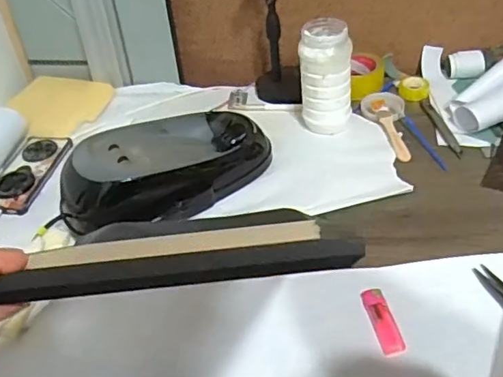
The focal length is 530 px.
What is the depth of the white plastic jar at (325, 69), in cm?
82.3
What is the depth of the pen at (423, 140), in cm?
80.4
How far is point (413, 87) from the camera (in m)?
0.919
